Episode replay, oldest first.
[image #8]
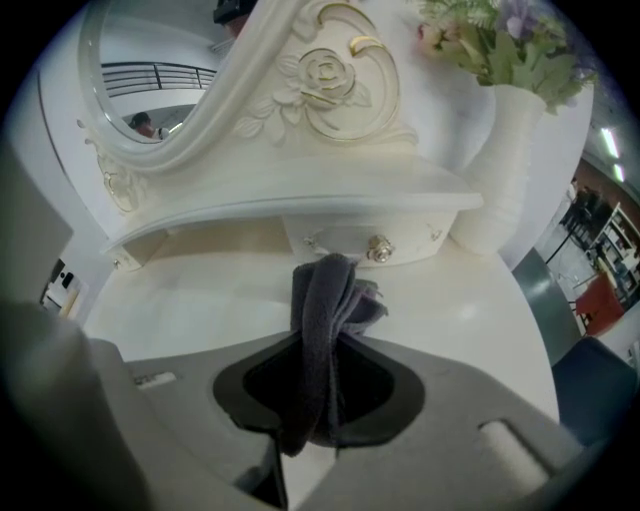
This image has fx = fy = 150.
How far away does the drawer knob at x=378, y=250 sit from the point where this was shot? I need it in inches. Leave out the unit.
4.8
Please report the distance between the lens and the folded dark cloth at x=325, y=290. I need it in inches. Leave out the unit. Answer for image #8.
4.2
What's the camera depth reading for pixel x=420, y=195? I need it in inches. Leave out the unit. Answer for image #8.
3.5
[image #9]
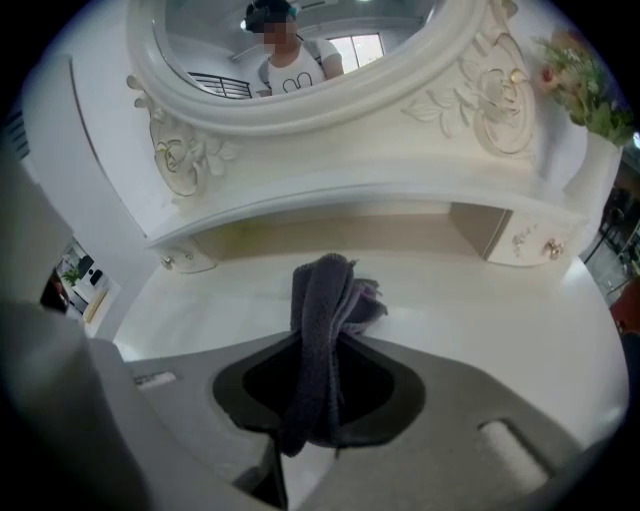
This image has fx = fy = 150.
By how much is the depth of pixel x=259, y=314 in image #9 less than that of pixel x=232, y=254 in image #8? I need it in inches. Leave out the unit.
2.3
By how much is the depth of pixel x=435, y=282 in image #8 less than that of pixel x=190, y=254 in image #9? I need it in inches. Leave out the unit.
2.2
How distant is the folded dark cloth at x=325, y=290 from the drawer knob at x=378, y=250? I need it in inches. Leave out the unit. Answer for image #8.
2.2
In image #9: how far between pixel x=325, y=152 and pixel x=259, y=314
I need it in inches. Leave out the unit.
8.5
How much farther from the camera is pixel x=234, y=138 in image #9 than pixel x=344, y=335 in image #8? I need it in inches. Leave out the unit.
2.8
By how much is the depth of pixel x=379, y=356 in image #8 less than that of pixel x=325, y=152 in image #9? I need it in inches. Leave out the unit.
4.4
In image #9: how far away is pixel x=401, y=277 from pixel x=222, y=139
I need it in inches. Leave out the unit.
12.2
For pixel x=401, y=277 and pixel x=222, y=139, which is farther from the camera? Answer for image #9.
pixel x=222, y=139
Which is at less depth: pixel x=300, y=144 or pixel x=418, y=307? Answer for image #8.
pixel x=418, y=307
